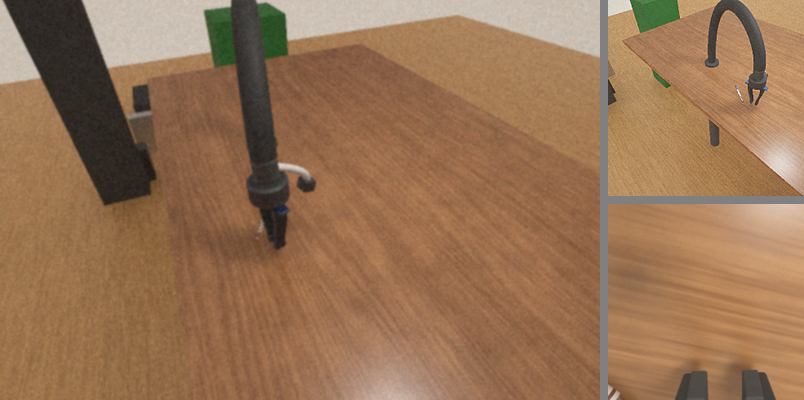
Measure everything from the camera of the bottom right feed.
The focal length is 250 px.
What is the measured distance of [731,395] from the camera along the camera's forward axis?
131 millimetres

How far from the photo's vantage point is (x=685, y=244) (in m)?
0.108

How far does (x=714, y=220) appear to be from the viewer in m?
0.105

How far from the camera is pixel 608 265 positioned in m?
0.113

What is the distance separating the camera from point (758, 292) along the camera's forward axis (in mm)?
113

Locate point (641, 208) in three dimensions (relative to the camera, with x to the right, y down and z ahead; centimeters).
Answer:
(-2.6, -3.8, 10.5)

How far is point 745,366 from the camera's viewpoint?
0.412ft

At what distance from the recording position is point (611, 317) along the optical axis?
0.121 meters

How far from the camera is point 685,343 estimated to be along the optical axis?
123mm

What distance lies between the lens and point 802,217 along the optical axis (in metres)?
0.102
